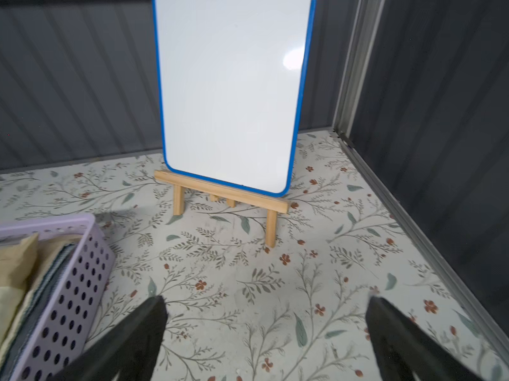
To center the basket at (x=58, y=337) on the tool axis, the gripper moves 22.6 centimetres left and 14.8 centimetres down.
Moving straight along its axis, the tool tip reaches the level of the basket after 7.2 centimetres.
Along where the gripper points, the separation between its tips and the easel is 19.1 centimetres.
